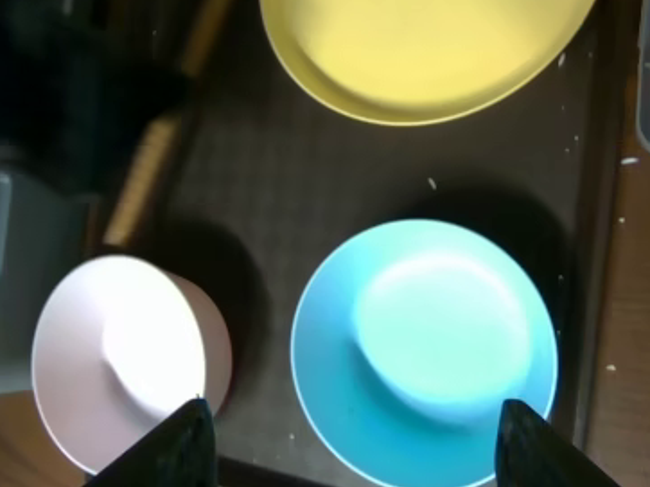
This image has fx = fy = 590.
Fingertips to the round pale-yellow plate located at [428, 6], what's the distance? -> approximately 27.4 centimetres
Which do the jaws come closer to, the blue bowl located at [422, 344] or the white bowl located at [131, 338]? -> the blue bowl
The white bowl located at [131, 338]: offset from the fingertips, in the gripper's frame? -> 13.5 centimetres to the left, 13.6 centimetres down and 22.8 centimetres forward
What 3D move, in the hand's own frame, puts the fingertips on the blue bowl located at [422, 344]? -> 3.7 centimetres to the right, 10.5 centimetres down and 18.0 centimetres forward
